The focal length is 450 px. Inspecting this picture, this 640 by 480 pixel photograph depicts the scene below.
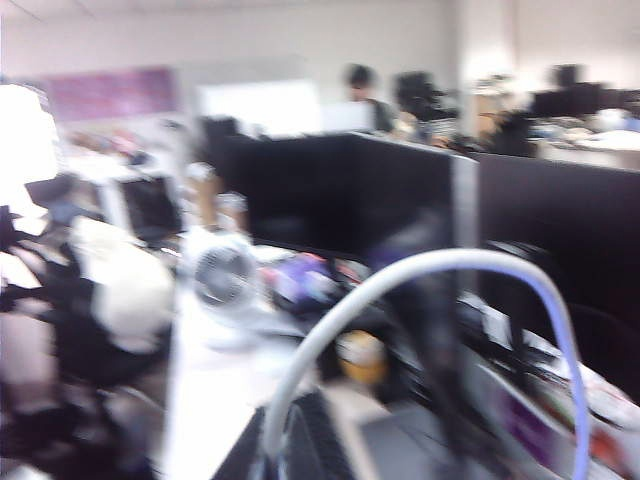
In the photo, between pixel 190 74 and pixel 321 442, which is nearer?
pixel 321 442

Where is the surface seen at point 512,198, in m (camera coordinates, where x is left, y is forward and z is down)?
(-0.316, 0.772, -0.068)

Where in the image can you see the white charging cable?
[440, 260]

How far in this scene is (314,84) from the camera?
5.00 m

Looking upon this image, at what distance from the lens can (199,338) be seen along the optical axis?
143.5cm

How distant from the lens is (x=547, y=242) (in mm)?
724

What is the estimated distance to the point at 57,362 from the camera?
1.51 meters

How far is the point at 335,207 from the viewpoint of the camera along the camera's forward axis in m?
1.23

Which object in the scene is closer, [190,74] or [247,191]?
[247,191]

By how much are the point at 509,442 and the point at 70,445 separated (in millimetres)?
1377

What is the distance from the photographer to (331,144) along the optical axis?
1.19 m

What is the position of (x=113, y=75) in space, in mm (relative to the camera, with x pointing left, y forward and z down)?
(2243, 4833, -1724)

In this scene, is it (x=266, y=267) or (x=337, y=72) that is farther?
(x=337, y=72)

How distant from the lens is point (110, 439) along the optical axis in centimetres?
155.2

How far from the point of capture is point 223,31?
4836 mm

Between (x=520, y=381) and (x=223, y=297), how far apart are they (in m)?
0.89

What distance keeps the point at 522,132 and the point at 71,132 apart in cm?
453.8

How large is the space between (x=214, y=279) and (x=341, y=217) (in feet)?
1.50
